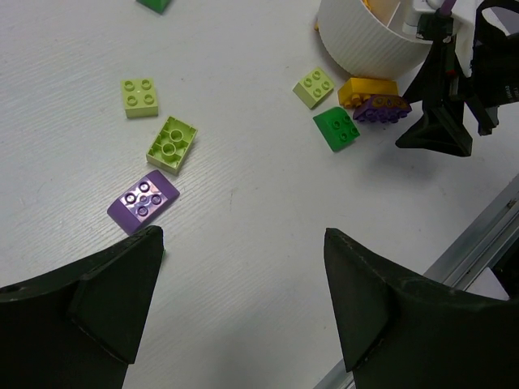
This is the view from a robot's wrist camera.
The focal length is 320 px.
1. To be placed on the purple brick near (147, 198), does the green brick near (339, 131) have to go down or up in the frame?
Down
2. The purple brick near (147, 198) stays where it is. Does the green brick near (339, 131) need to be moved left or right to reach it?
Left
